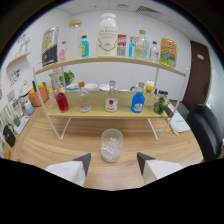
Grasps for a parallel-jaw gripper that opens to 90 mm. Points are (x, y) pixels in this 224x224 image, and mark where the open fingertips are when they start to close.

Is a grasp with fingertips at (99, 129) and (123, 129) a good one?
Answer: No

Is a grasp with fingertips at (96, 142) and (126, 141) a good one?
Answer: Yes

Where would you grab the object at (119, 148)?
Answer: [[97, 141], [125, 142]]

